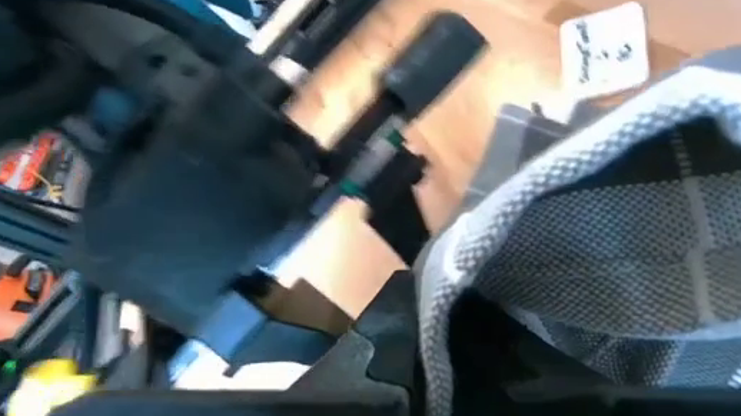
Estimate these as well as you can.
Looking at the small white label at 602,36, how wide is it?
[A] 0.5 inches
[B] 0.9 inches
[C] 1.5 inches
C
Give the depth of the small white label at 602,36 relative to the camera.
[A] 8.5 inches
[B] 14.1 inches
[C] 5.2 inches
A
